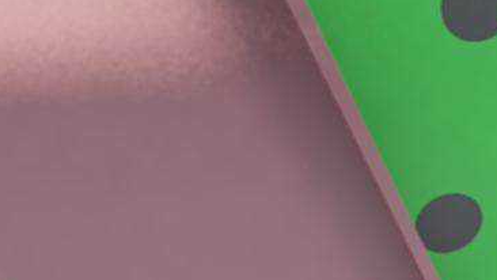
(1) How far must the fingertips go to be at the tray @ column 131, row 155 (m)? A rough figure will do. Format: JSON
Solution: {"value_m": 0.03}
